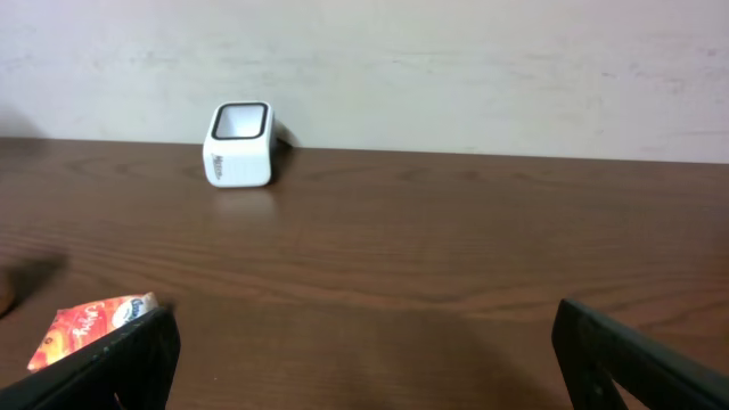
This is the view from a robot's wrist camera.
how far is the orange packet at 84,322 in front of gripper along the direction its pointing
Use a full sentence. Counting only the direction the gripper points, the orange packet at 84,322 is ahead of the jaw tips by 137 millimetres.
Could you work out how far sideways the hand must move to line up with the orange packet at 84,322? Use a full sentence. To line the gripper up with the orange packet at 84,322, it needs to move 206 millimetres left.
